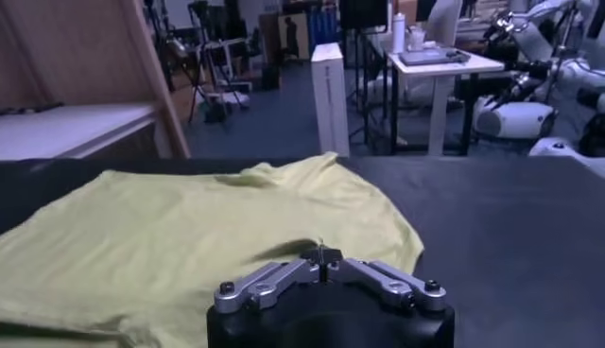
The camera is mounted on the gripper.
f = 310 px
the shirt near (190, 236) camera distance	0.41 m
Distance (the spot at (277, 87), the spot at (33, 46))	3.93 m
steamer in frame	False
